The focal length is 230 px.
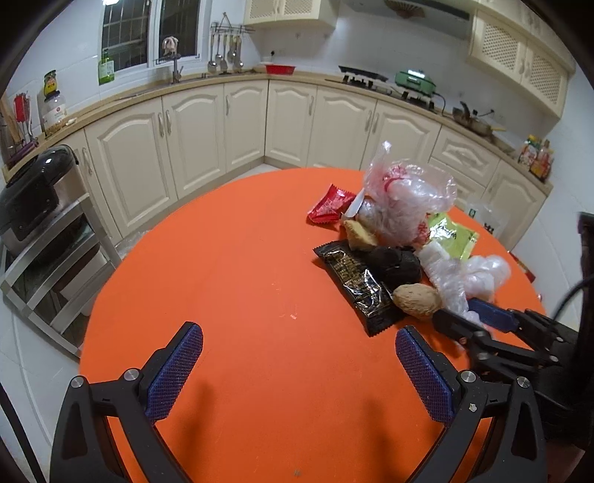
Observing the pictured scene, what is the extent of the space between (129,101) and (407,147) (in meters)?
1.695

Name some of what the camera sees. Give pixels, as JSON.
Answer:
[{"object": "clear printed bag", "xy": [405, 197]}, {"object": "red packet", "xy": [330, 204]}, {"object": "black snack wrapper", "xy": [356, 282]}]

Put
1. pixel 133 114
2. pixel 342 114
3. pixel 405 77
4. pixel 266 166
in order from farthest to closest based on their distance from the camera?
pixel 266 166
pixel 342 114
pixel 405 77
pixel 133 114

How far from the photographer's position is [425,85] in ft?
3.531

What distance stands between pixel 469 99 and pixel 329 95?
1.157 m

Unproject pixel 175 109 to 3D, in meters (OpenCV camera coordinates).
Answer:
(-0.706, -0.861, 1.030)

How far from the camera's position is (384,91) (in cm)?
128.8

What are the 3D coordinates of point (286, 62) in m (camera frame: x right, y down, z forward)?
(-0.121, -2.079, 1.864)

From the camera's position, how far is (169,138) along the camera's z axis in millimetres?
1117

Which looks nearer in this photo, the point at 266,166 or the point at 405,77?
the point at 405,77

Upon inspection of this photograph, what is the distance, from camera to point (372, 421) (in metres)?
0.194

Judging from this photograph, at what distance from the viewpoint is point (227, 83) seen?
3.928 ft

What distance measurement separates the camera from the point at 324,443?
17.7 centimetres

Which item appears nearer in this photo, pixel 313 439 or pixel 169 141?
pixel 313 439

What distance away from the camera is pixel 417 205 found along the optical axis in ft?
0.774

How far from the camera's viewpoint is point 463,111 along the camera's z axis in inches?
41.21

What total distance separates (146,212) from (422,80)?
1.985m

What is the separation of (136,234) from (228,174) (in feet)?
2.699
